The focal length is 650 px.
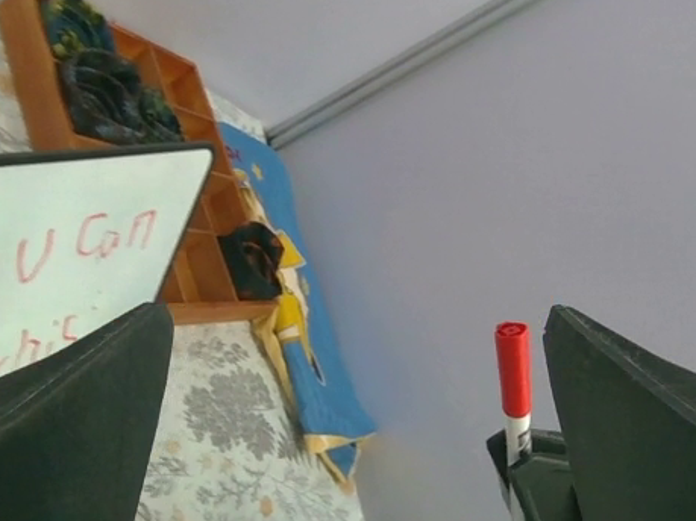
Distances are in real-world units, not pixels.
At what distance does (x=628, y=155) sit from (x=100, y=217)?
0.691 m

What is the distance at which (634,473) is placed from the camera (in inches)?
3.98

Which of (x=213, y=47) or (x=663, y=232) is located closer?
(x=663, y=232)

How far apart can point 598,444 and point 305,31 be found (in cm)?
88.6

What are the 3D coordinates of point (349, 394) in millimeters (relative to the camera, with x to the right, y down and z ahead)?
(3, 185, 909)

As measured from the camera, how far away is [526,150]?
3.008 feet

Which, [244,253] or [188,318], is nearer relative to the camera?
[188,318]

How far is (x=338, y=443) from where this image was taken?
80.1cm

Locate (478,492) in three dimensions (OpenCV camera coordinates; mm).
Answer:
(172, 305, 856)

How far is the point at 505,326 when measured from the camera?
0.232 m

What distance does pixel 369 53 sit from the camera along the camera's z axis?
1002mm

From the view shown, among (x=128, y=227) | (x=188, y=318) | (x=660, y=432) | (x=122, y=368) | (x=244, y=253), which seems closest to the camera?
(x=660, y=432)

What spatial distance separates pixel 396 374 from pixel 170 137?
46.3 centimetres

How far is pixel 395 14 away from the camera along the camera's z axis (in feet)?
3.058

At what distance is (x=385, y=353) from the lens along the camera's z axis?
0.956m

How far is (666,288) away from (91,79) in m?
0.698

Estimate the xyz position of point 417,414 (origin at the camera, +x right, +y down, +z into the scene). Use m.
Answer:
(0.098, 0.215, 0.916)

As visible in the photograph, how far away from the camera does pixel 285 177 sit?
1.017 meters

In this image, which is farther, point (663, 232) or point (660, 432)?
point (663, 232)

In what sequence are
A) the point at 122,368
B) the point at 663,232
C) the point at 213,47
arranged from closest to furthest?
the point at 122,368 → the point at 663,232 → the point at 213,47

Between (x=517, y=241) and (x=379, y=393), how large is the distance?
11.54 inches

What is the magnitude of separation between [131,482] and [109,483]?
0.012 m

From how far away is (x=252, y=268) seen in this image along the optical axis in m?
0.718
